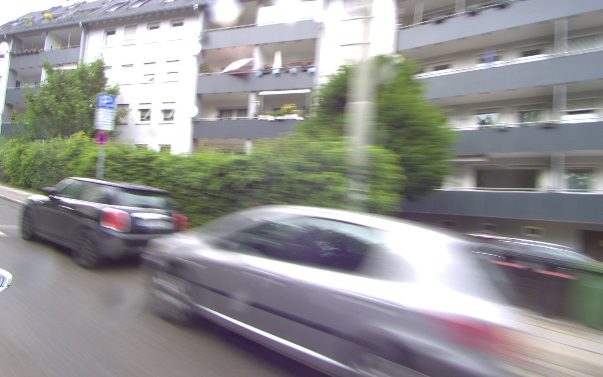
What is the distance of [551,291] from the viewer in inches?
212

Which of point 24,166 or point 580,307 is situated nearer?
point 580,307

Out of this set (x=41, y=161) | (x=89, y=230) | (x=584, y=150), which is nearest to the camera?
(x=89, y=230)

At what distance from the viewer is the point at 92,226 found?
4977 mm

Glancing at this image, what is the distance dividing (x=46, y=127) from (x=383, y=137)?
21.2 m

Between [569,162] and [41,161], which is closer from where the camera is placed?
[569,162]

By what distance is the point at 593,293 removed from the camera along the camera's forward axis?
5159 mm

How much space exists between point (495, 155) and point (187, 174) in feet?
44.5

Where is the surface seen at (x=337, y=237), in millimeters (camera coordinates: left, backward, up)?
(-308, -2723, -346)

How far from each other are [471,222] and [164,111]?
1970 centimetres

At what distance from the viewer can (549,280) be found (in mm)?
5426

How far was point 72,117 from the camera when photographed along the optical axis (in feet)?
60.4

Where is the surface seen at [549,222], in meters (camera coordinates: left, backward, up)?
(-10.96, -13.77, -1.09)

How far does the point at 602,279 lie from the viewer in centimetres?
509

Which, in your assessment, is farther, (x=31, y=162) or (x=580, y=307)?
(x=31, y=162)

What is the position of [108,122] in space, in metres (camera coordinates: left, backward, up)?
(5.92, -9.42, 2.17)

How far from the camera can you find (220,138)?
18.8m

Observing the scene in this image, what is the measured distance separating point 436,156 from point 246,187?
585 centimetres

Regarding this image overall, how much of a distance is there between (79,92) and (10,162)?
5185 mm

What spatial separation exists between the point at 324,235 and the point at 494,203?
1368 cm

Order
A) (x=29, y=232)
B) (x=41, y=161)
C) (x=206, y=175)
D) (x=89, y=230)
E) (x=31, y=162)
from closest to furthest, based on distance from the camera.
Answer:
(x=89, y=230)
(x=29, y=232)
(x=206, y=175)
(x=41, y=161)
(x=31, y=162)

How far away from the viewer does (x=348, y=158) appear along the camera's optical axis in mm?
7936

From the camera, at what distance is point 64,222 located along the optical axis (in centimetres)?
540
